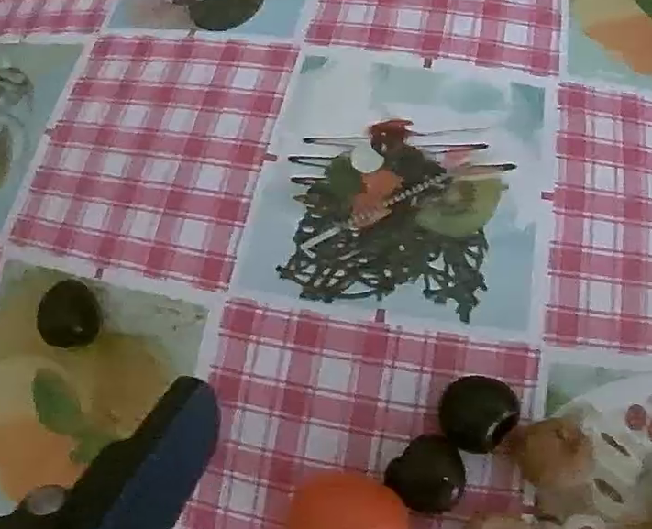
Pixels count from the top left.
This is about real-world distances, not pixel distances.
distance from the spot at pixel (181, 214) to the spot at pixel (361, 279): 84 mm
Distance (the spot at pixel (356, 181), the spot at pixel (16, 373)): 177 mm
the spot at pixel (31, 299) observed depth: 237 mm
depth of the spot at pixel (356, 181): 233 mm
distance from camera to the spot at pixel (224, 404): 211 mm
